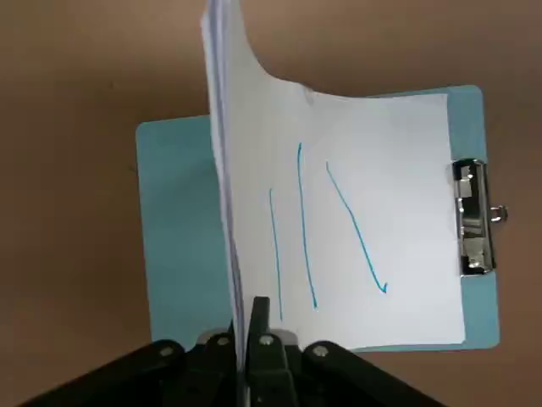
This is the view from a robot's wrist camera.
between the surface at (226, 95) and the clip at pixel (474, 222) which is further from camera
clip at pixel (474, 222)

